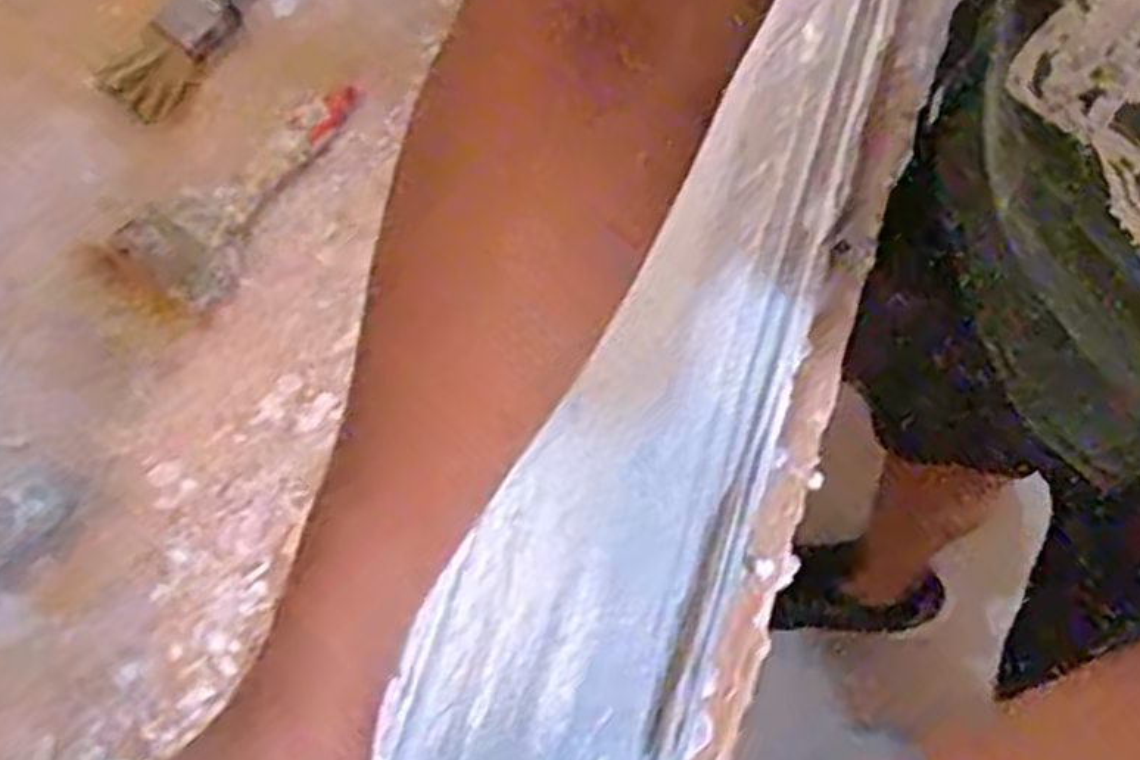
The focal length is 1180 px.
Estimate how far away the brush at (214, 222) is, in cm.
64.7
